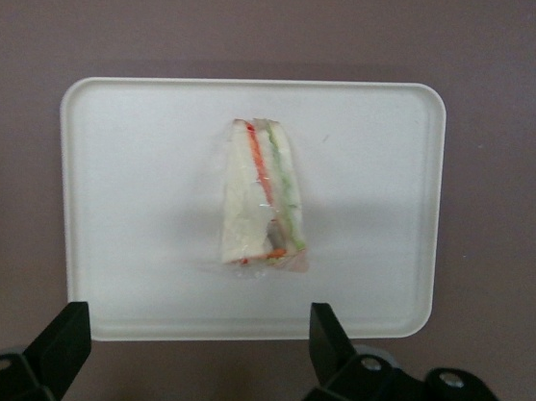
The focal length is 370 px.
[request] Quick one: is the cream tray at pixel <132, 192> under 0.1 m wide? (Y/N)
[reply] N
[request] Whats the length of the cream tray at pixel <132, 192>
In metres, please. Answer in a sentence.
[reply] It's about 0.384 m long.
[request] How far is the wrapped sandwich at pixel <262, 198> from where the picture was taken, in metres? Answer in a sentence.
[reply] I'd estimate 0.362 m.
